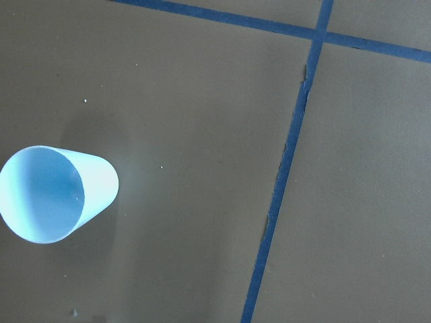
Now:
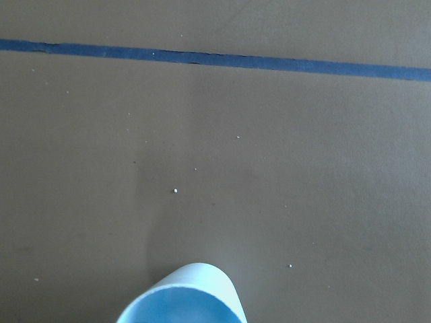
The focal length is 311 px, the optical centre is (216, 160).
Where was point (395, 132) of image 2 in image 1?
[255, 74]
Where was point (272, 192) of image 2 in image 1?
[155, 110]
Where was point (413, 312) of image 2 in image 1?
[245, 213]
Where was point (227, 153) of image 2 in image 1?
[126, 76]
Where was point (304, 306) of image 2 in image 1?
[167, 198]
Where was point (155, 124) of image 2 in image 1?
[75, 46]
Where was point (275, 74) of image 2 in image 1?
[171, 16]
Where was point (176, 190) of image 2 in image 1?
[85, 100]
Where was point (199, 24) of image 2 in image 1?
out of view
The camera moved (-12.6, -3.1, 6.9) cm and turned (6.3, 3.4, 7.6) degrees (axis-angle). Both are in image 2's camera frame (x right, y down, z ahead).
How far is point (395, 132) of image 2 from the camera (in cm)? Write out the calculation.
In image 1: (255, 74)
Lens distortion: small
With the camera's turn undone = (255, 74) rotated by (-6.3, -3.4, -7.6) degrees = (227, 107)
Disparity in x = 227 − 395 = -168 px
Pixels from centre = 227 − 216 = 11 px
Depth = (focal length × move right − pixels from centre × move ahead) / disparity = (311 × (-12.6) − 11 × 6.9) / (-168) = (-3918.6 − 75.9) / (-168) = -3994.5 / (-168) = 23.8 cm
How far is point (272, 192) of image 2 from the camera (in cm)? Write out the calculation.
In image 1: (155, 110)
Lens distortion: small
With the camera's turn undone = (155, 110) rotated by (-6.3, -3.4, -7.6) degrees = (132, 154)
Disparity in x = 132 − 272 = -140 px
Pixels from centre = 132 − 216 = -84 px
Depth = (focal length × move right − pixels from centre × move ahead) / disparity = (311 × (-12.6) − (-84) × 6.9) / (-140) = (-3918.6 − (-579.6)) / (-140) = -3339 / (-140) = 23.9 cm
